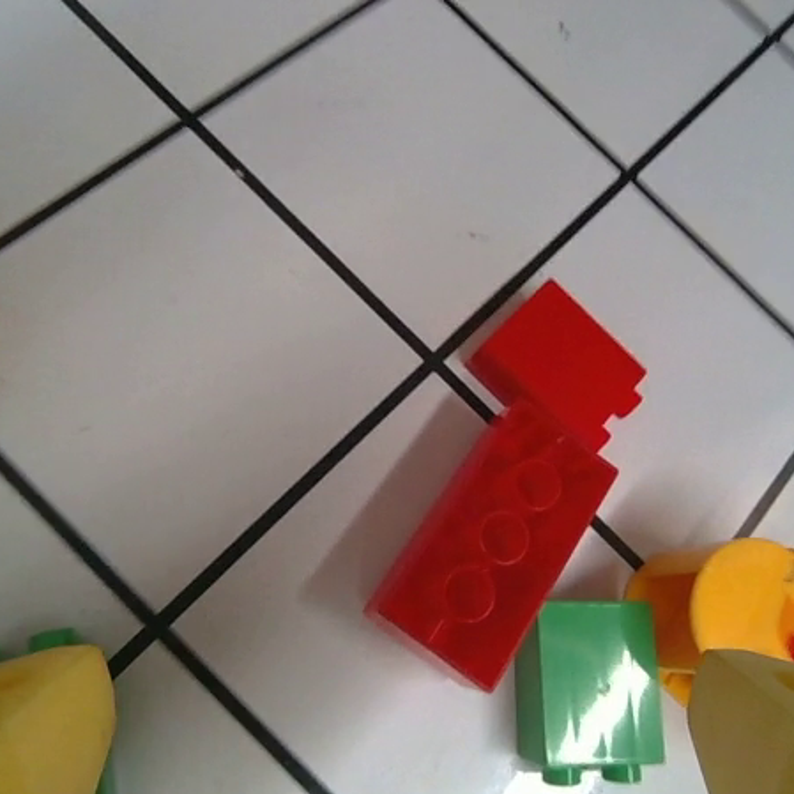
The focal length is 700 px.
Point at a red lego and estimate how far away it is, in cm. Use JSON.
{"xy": [467, 587], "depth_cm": 16.0}
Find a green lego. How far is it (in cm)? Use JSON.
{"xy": [589, 694], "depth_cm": 16.7}
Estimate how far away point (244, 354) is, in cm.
18.6
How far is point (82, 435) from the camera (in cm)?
17.2
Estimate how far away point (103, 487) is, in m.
0.17
